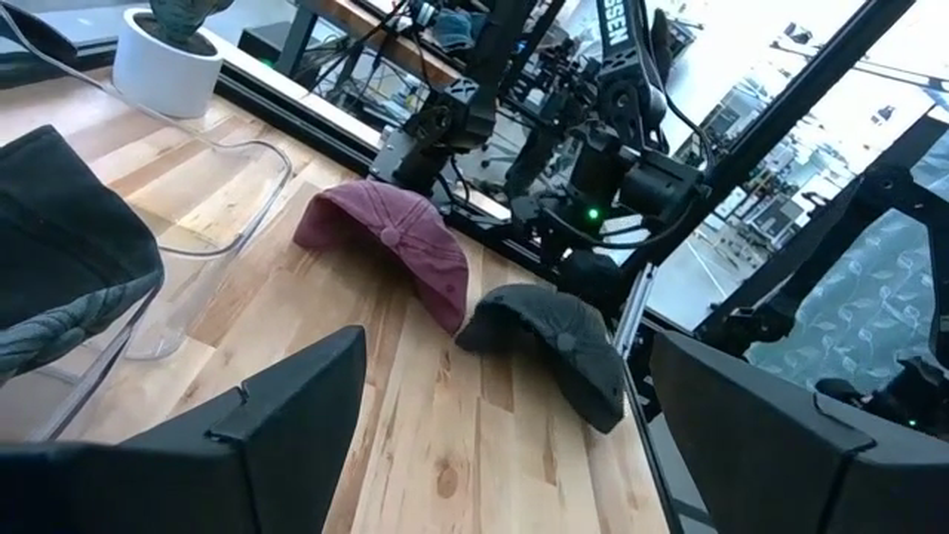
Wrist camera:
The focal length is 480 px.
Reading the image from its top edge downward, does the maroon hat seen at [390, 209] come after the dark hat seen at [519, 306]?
No.

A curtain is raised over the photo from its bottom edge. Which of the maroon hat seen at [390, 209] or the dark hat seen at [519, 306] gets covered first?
The dark hat.

